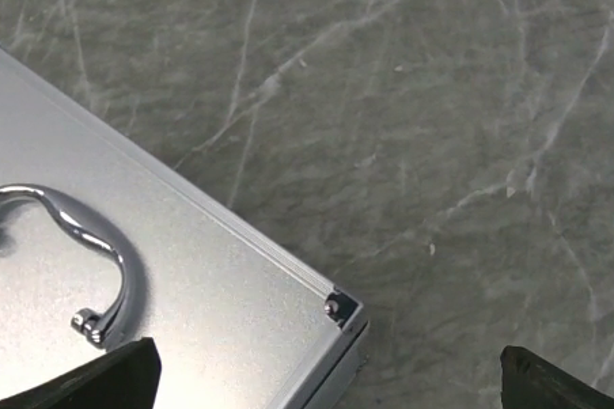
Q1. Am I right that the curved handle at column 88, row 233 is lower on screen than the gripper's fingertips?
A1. no

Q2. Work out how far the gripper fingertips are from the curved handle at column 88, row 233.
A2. 16.3cm

